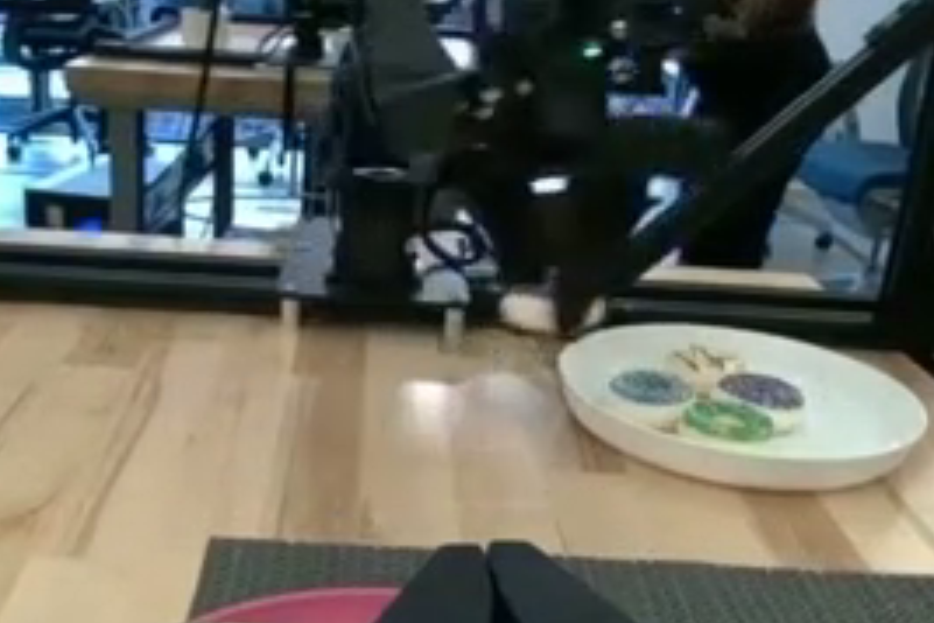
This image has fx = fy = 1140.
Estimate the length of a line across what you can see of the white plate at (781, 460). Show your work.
Actual span ≈ 18.6 cm
Opposite edges: (564, 386), (922, 431)
Span in the image = √((922 − 564)² + (431 − 386)²) = 361 px
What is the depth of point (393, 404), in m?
0.63
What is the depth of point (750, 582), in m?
0.47
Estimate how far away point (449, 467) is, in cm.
55.6
